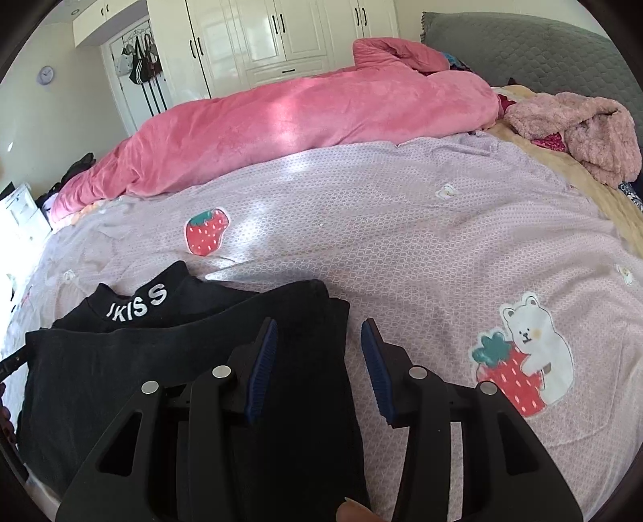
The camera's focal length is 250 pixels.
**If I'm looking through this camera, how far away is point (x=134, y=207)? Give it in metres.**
0.357 m

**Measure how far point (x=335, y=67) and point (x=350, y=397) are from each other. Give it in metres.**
2.697 m

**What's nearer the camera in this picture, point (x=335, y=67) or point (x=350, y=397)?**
Point (x=350, y=397)

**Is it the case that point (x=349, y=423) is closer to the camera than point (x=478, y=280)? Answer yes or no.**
Yes

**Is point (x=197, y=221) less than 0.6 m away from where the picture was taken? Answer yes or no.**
Yes

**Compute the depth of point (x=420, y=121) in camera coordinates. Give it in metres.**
0.329 m

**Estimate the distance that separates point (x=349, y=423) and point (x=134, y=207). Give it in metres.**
0.479 m

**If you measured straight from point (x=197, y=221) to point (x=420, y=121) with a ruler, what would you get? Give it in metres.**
0.366 m

